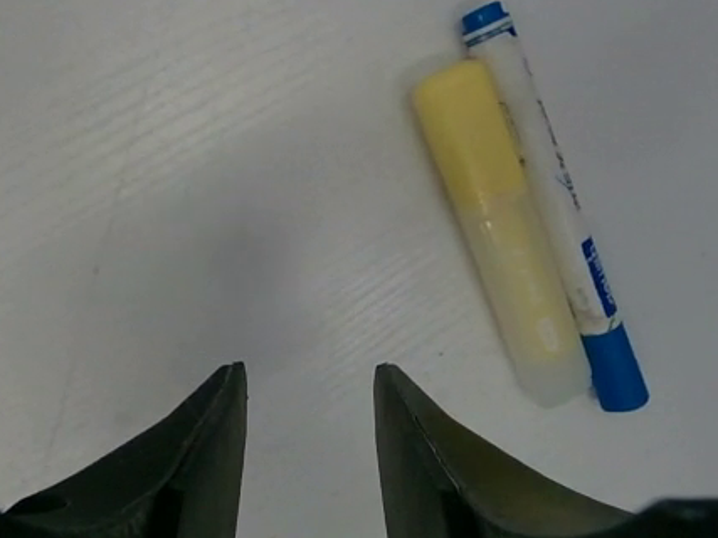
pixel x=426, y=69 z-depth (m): 0.214
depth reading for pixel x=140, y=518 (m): 0.067
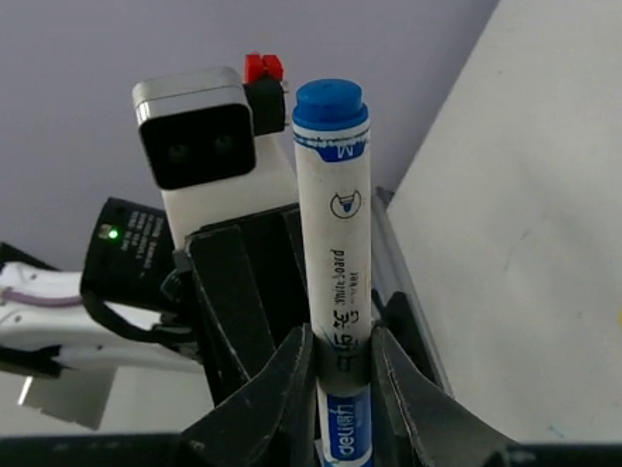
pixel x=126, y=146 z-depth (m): 0.698
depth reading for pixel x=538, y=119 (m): 0.460
